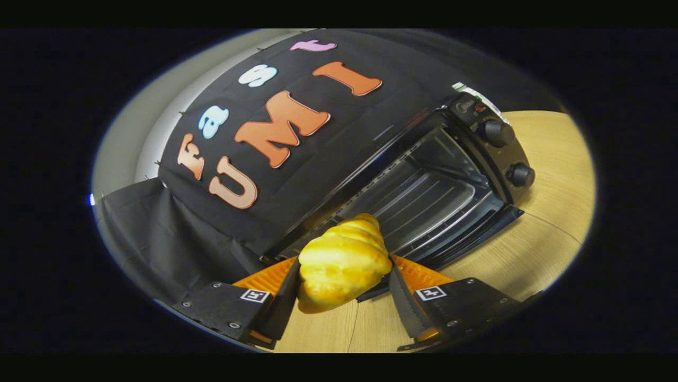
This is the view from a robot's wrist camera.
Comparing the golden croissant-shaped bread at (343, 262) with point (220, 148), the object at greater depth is point (220, 148).
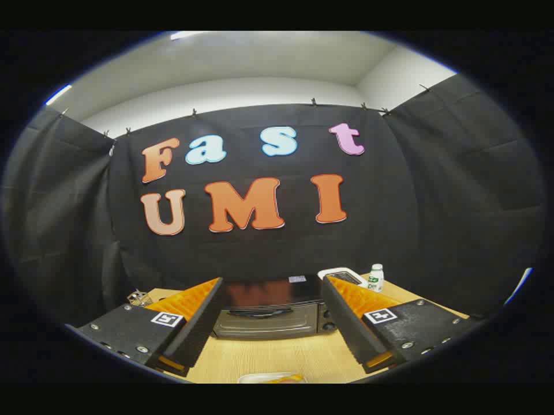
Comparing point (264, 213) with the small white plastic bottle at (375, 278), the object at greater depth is point (264, 213).
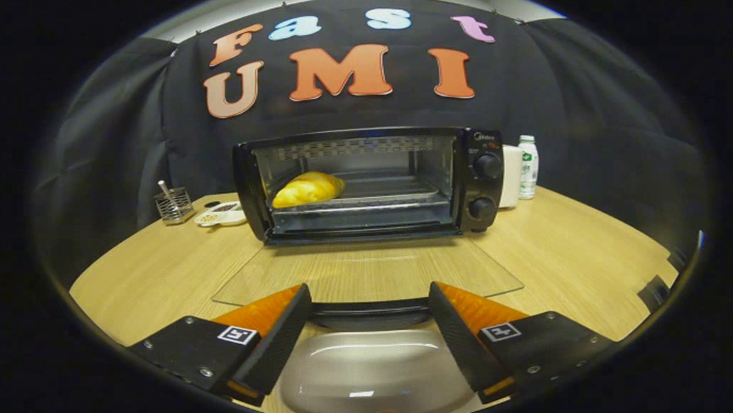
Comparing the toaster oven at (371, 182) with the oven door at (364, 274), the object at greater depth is the toaster oven.
